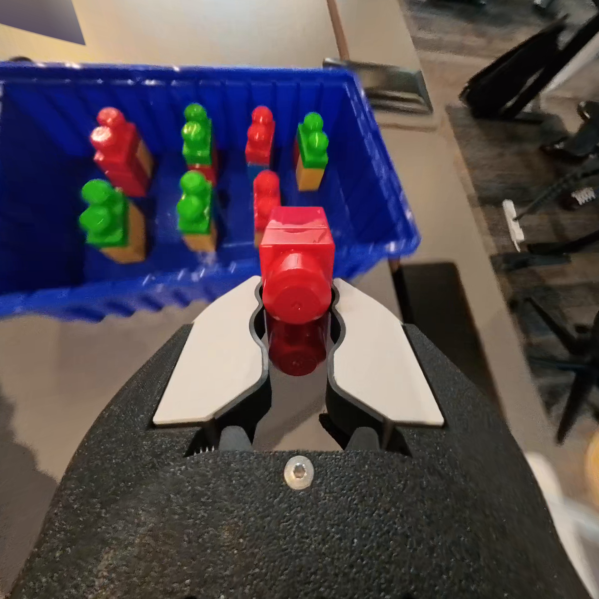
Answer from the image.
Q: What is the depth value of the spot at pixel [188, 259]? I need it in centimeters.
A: Depth: 32.9 centimeters.
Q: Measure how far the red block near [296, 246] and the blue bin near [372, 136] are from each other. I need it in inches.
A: Somewhere around 11.8 inches.
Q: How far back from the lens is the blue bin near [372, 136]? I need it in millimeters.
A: Looks like 318 millimeters.
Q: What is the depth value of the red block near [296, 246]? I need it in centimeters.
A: Estimated at 10.2 centimeters.
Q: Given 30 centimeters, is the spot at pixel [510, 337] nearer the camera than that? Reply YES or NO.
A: NO.
